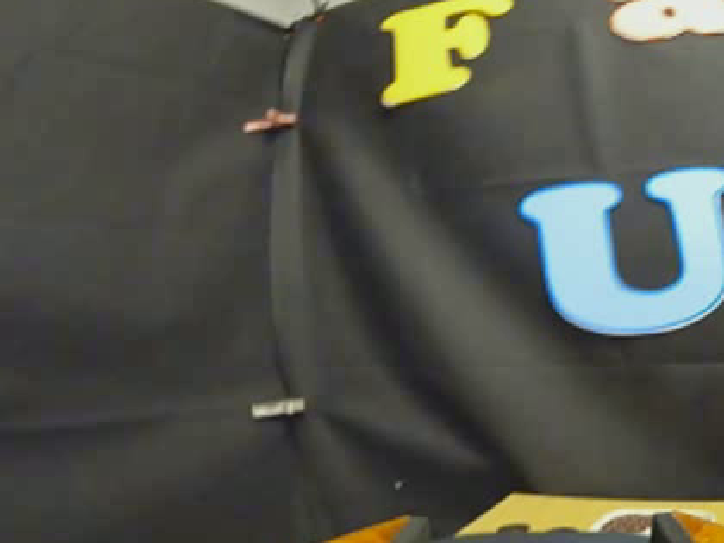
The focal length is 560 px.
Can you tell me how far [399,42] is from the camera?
1099 mm

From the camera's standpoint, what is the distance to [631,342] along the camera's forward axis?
2.641 feet

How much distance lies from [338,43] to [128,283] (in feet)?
2.48

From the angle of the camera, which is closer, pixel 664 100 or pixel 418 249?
pixel 664 100

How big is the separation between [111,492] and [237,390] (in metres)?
0.36

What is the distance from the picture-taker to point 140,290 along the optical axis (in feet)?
3.21

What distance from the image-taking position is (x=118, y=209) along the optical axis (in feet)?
3.16

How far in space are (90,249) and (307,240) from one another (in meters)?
0.47

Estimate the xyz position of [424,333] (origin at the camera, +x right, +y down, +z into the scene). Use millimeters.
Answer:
(116, 132, 1023)

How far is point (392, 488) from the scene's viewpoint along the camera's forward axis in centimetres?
112.1

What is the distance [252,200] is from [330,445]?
614 millimetres

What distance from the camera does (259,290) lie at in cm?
116.9

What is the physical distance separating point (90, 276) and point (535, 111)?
0.85 meters

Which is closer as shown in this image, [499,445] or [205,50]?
[499,445]

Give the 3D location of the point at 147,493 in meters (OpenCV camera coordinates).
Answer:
(-0.431, 0.439, 0.898)

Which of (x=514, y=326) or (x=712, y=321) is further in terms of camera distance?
(x=514, y=326)

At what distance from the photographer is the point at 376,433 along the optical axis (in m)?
1.12

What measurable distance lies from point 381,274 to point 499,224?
26.1 cm

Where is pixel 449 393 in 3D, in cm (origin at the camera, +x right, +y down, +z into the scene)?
(15.8, 26.2, 100.8)

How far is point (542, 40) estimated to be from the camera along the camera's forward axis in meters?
0.89

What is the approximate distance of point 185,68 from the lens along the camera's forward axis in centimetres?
109.1

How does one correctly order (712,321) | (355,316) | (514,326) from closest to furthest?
(712,321)
(514,326)
(355,316)

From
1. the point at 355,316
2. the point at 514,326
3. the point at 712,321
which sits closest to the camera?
the point at 712,321
